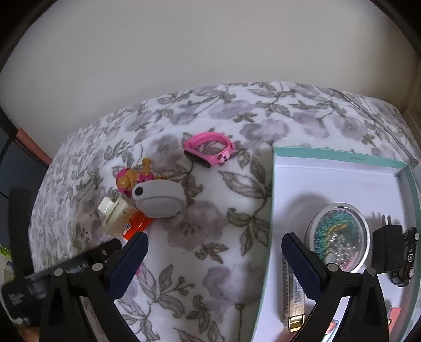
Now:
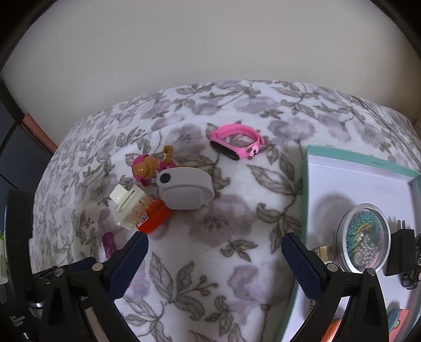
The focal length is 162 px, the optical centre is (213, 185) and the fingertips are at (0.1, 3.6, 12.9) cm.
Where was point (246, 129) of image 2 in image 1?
[218, 136]
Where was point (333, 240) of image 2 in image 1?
[304, 241]
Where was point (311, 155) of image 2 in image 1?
[280, 156]
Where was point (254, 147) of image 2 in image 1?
[224, 153]
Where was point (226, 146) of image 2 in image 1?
[198, 155]
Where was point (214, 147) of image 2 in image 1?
[188, 156]
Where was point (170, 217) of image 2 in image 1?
[151, 225]
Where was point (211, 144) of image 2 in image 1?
[185, 154]
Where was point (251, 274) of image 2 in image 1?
[224, 275]
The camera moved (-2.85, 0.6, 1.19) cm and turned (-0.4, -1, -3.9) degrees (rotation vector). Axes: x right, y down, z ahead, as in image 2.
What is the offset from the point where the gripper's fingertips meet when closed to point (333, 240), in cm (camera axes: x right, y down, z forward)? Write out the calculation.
Same point in image 1: (304, 241)
Lens distortion: too large to triangulate
Estimated depth ≈ 11.1 cm
Right of the camera ≈ 10.9 cm
Down from the camera ≈ 4.9 cm
Offset = (right, down, depth) − fingertips = (10.9, 4.9, 11.1) − (0.1, 3.6, 12.9) = (10.8, 1.3, -1.8) cm
Would the fingertips close on that exact spot? no
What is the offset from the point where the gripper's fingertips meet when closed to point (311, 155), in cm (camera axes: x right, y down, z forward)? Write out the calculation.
Same point in image 1: (280, 156)
Lens distortion: too large to triangulate
Estimated depth ≈ 15.7 cm
Right of the camera ≈ 11.0 cm
Down from the camera ≈ -3.4 cm
Offset = (right, down, depth) − fingertips = (11.0, -3.4, 15.7) − (0.1, 3.6, 12.9) = (10.9, -7.0, 2.8) cm
Would the fingertips close on that exact spot? no
